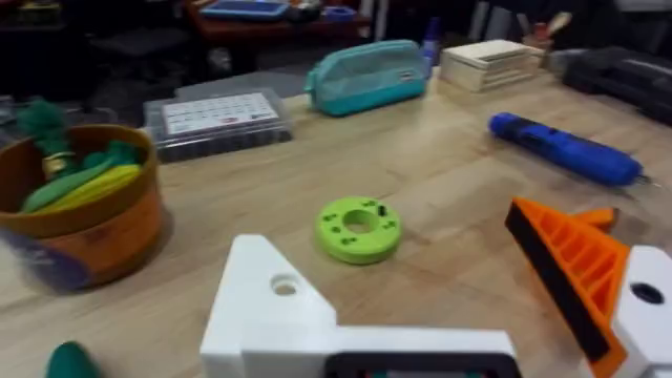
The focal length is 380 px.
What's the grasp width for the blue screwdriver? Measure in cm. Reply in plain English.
The blue screwdriver has a width of 4.6cm.
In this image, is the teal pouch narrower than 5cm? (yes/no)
no
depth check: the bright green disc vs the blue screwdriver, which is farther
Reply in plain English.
Comparing how far the bright green disc and the blue screwdriver are from the camera, the farther is the blue screwdriver.
